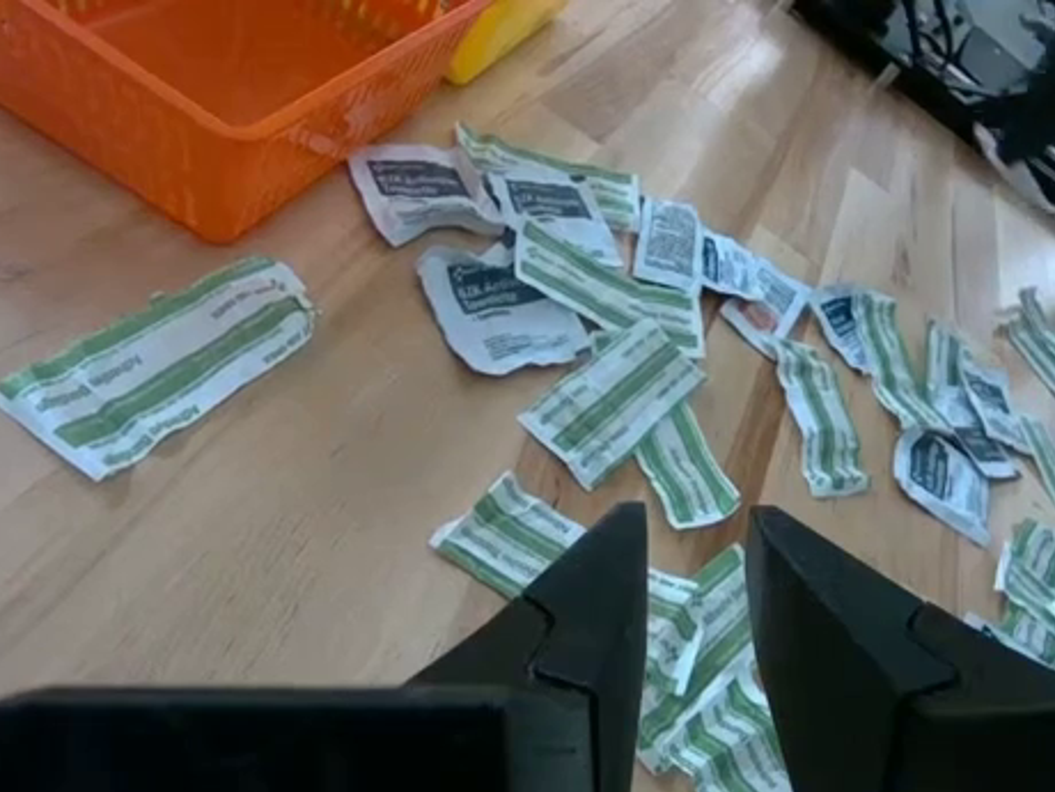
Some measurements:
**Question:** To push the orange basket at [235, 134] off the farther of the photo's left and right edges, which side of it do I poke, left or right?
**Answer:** left

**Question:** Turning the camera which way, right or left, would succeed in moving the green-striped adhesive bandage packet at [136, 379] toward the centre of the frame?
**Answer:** left

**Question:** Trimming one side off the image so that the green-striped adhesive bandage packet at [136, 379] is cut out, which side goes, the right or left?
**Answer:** left

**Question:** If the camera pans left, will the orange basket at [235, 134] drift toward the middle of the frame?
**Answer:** yes

